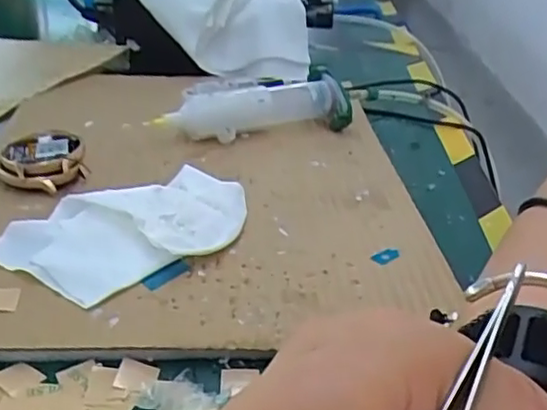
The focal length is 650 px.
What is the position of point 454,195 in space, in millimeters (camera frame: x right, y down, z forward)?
(114, -6, 409)

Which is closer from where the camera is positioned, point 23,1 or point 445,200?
point 445,200

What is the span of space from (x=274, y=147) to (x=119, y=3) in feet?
0.800

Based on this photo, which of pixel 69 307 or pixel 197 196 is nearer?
pixel 69 307

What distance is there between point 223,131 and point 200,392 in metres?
0.223

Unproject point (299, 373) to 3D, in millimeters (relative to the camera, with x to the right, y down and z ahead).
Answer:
(5, 30, 115)

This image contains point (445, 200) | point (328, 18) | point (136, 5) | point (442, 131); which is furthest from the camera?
point (328, 18)

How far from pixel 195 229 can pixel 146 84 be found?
0.802 ft

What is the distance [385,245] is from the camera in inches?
13.25

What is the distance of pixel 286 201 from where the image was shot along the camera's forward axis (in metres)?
0.368

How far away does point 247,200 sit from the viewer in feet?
1.179

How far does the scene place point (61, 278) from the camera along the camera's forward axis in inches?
11.35

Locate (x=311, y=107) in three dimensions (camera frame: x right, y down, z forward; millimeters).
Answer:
(27, -70, 468)

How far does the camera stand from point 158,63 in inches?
23.91

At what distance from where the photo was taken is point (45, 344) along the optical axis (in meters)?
0.255

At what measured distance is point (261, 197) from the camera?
14.57 inches

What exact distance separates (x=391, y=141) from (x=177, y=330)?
0.878 feet

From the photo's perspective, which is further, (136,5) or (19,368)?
(136,5)

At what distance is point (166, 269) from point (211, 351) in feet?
0.178

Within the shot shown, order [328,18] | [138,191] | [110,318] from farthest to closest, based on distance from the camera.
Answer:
[328,18], [138,191], [110,318]

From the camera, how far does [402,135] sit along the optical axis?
1.640 ft

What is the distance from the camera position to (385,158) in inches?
17.35

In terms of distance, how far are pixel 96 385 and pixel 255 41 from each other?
0.375 meters
